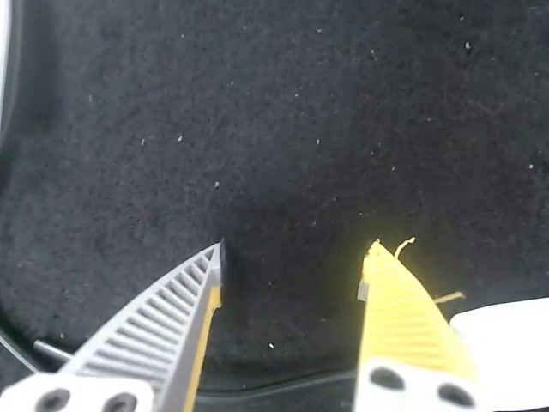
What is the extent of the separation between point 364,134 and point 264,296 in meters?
0.062

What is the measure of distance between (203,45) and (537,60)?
10.9 cm

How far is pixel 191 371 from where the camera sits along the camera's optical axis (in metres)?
0.088

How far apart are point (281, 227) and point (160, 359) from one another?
0.190 ft

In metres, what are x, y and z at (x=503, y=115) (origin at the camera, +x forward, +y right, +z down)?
(0.129, 0.079, -0.028)

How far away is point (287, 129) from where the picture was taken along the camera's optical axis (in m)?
0.122

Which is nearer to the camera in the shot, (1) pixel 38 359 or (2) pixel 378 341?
(2) pixel 378 341

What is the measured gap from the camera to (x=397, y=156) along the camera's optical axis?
0.418 feet

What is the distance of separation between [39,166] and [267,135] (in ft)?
0.222

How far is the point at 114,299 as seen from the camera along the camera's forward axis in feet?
0.404

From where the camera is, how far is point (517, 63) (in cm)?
12.7

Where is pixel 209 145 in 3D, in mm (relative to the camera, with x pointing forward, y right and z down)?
(120, -17, -17)

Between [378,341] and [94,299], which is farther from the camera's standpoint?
[94,299]

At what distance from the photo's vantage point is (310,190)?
4.94 inches

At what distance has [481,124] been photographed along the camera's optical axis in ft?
0.423

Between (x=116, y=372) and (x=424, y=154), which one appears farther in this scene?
(x=424, y=154)

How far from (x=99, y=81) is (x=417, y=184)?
104 millimetres

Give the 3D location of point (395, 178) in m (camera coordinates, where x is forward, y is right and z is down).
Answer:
(0.128, 0.043, -0.007)

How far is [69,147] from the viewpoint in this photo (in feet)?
0.376

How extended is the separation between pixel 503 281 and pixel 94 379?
0.133 m

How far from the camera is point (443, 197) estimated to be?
131mm
